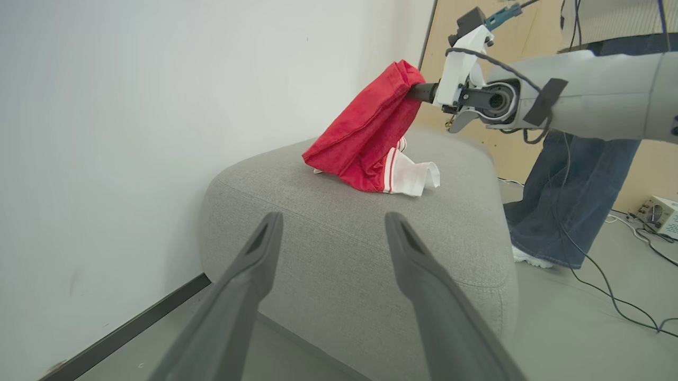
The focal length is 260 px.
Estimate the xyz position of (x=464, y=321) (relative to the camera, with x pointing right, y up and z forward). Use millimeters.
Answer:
(30, -34, 62)

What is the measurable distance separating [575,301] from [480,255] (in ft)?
2.159

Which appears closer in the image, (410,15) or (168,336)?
(168,336)

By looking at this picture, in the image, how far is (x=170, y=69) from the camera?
15.53 inches

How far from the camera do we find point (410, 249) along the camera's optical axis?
86 mm

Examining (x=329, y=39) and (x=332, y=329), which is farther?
(x=329, y=39)

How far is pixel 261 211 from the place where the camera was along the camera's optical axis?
1.309 feet

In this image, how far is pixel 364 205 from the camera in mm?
376

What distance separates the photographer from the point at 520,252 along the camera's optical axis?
82.4cm

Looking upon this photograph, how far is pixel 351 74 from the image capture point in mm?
894

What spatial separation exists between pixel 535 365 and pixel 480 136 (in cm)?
120.6

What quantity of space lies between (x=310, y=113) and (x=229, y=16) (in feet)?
1.138

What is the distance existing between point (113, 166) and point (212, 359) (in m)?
0.444

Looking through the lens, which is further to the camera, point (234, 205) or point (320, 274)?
point (234, 205)

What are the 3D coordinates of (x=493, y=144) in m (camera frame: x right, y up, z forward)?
(0.866, 0.215, 1.439)

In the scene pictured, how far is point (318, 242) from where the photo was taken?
0.363 m

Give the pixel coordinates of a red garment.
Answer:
(371, 133)

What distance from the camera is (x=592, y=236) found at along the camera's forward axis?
729 millimetres

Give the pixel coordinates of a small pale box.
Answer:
(661,214)
